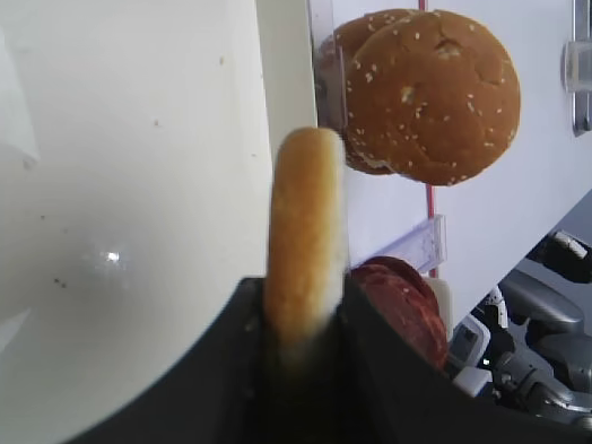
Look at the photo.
> Let me know whether the surface at (333, 237) is farther from the camera than 4.4 centimetres.
Yes
> Roughly how far is the surface at (384, 214) from the surface at (512, 137) in the actual scene?
12.2 centimetres
> Is the surface at (68, 273) nearer to the camera than the surface at (512, 137), or the other way round?
The surface at (68, 273)
